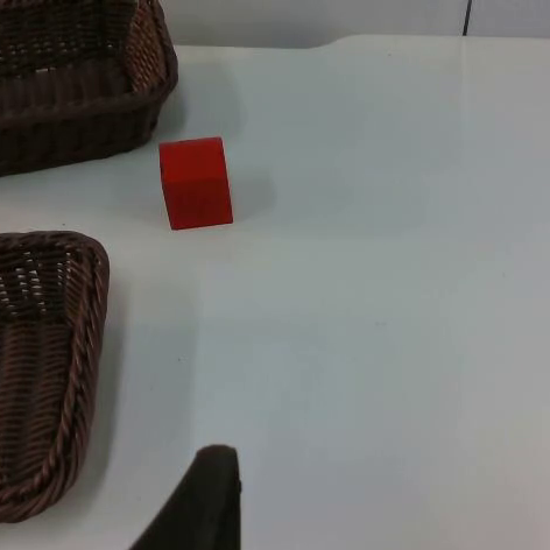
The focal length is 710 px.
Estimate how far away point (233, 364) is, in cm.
47.2
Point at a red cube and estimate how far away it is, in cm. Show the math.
Location: (195, 182)
Endpoints: (189, 140), (200, 226)
Size in the image = √((200 − 189)² + (226 − 140)²) = 87 px
Physical size ≈ 6.6 cm
Distance from the camera = focal length × physical size ÷ size in the image = 710 × 6.6 ÷ 87 = 53.9 cm
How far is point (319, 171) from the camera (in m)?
0.595
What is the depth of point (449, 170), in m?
0.588
